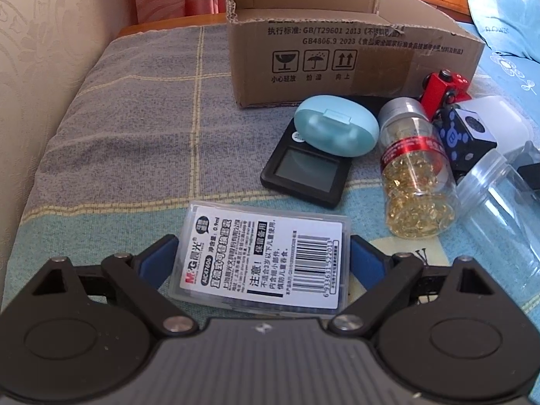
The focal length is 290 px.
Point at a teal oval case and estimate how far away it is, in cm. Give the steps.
Location: (336, 125)
Edges: (296, 111), (377, 140)
Span in the image = √((377 − 296)² + (140 − 111)²) = 86 px
Real span ≈ 5.7 cm
Depth = focal length × real span ÷ span in the image = 290 × 5.7 ÷ 86 = 19.2 cm
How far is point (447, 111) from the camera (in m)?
0.182
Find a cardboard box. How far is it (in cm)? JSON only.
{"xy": [304, 34], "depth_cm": 19.0}
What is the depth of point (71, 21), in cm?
25.5
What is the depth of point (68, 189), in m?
0.173
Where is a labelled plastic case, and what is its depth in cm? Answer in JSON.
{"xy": [246, 258], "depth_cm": 13.3}
